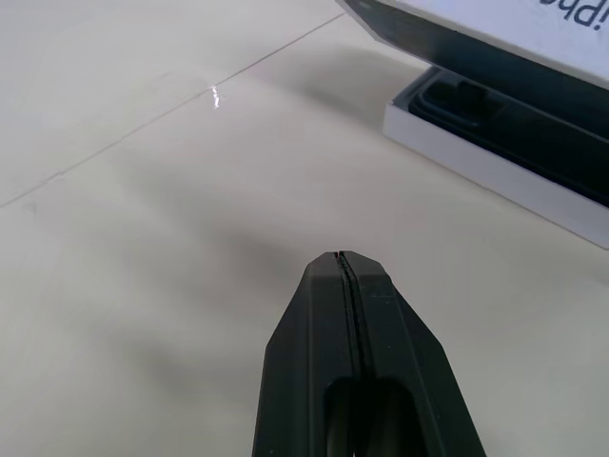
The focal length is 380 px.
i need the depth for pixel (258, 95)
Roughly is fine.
about 22 cm
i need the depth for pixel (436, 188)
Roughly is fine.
about 18 cm
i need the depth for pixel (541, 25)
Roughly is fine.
about 12 cm
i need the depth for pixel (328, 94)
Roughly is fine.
about 22 cm
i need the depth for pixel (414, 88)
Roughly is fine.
about 21 cm
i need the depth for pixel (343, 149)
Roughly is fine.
about 20 cm
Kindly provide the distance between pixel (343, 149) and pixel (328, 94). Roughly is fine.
about 4 cm
